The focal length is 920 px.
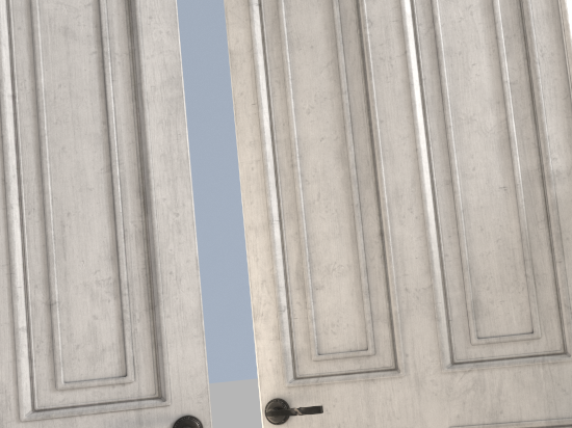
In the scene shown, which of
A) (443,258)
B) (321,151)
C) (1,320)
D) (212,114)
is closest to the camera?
(1,320)

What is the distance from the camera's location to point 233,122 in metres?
42.8

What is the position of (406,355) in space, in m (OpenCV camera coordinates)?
(0.35, 0.41, 2.66)

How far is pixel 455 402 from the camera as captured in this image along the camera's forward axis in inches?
102

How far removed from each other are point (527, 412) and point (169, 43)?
4.67ft

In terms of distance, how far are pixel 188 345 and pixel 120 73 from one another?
766mm

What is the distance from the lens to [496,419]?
254 cm

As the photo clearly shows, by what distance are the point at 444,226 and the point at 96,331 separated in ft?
3.34

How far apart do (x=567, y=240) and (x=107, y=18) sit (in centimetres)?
141

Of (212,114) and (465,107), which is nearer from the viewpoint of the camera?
(465,107)

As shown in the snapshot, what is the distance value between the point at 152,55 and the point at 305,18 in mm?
579

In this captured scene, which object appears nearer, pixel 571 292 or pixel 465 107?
pixel 571 292

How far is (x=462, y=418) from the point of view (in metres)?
2.58

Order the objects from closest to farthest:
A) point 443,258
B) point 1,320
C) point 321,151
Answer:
point 1,320
point 443,258
point 321,151

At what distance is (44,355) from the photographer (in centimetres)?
246

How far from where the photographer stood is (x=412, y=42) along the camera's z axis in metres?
2.76

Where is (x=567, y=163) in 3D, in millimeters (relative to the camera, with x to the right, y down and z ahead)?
(789, -142, 2536)

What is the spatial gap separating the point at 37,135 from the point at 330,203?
860 millimetres

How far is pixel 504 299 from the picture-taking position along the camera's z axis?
258 cm

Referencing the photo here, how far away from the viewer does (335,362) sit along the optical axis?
2.76 metres

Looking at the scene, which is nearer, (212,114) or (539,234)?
(539,234)

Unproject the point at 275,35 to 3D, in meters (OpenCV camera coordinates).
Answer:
(-0.03, -0.56, 2.94)

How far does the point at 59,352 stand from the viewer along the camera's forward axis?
8.05ft
